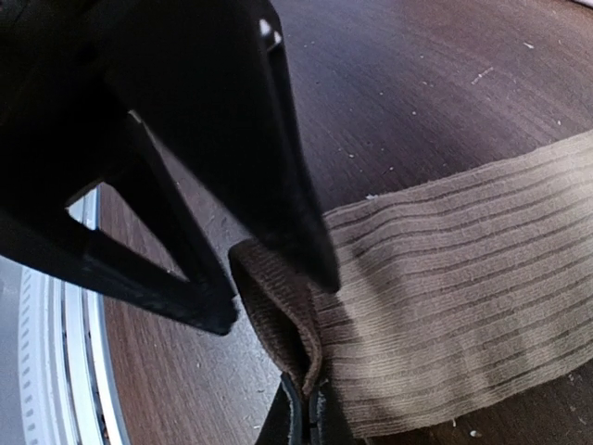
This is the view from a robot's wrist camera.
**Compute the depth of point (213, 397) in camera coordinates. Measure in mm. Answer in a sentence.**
Looking through the camera, point (213, 397) is about 107 millimetres away.

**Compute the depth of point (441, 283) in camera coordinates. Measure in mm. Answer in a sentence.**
Looking through the camera, point (441, 283) is about 96 millimetres away.

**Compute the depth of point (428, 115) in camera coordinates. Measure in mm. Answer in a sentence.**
Looking through the camera, point (428, 115) is about 128 millimetres away.

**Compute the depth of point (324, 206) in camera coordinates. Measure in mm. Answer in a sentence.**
Looking through the camera, point (324, 206) is about 127 millimetres away.

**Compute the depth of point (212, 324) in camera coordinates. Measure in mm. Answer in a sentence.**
Looking through the camera, point (212, 324) is about 86 millimetres away.

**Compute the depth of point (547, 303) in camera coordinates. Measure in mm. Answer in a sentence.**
Looking through the camera, point (547, 303) is about 78 millimetres away.

